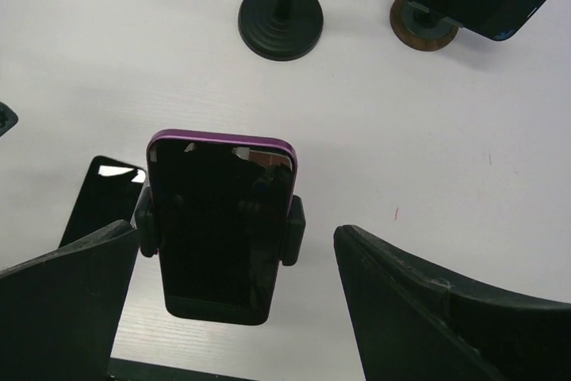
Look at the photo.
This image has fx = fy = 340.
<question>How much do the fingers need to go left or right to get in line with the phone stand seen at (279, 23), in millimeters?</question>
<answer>right: 51 mm</answer>
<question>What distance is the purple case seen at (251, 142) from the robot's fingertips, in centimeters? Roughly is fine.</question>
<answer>approx. 4 cm</answer>
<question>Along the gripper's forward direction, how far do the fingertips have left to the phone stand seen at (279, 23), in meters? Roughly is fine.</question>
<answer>approx. 0.36 m</answer>
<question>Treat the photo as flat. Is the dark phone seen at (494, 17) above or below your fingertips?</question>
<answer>above</answer>
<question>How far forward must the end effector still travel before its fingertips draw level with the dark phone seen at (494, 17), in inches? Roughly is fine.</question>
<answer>approx. 12 in</answer>
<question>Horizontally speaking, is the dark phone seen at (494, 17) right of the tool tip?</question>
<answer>yes</answer>
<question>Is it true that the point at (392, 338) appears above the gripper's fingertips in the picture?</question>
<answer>no</answer>
